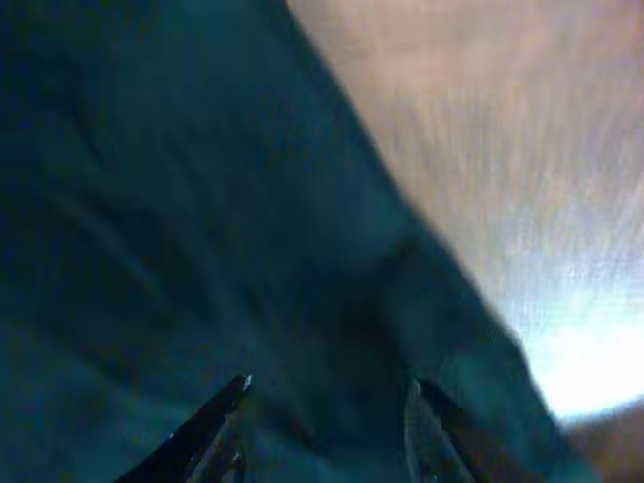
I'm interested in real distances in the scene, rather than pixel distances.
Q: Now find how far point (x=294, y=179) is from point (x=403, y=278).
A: 1.8 in
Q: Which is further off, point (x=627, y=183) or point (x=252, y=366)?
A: point (x=252, y=366)
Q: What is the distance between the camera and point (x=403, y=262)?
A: 5.3 in
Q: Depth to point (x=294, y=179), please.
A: 5.4 in
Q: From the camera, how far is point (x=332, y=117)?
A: 5.3 in
